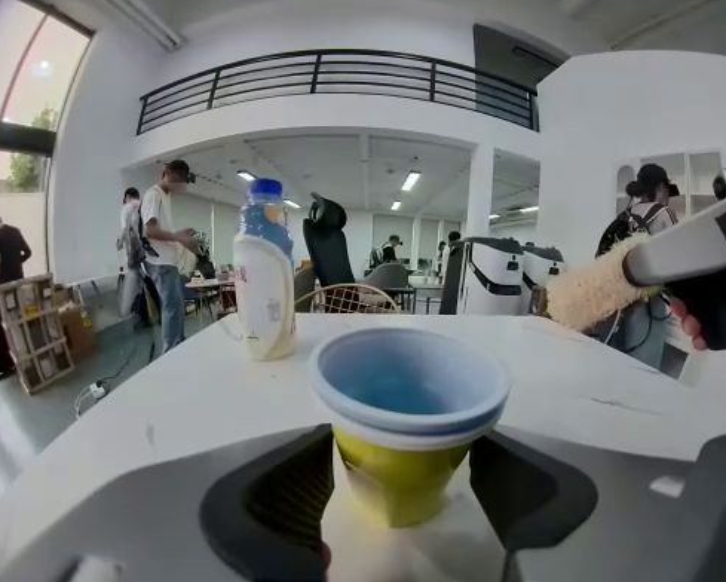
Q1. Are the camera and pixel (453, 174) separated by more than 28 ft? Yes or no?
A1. No

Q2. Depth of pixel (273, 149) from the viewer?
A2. Approximately 11.2 ft

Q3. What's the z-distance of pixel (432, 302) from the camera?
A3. Approximately 9.8 ft

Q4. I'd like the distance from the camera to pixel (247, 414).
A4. Approximately 0.5 ft

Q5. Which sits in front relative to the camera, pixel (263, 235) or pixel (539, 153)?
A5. Pixel (263, 235)

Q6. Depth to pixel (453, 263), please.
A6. Approximately 7.0 ft

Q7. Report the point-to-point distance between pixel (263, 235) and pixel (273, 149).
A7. Approximately 13.7 ft

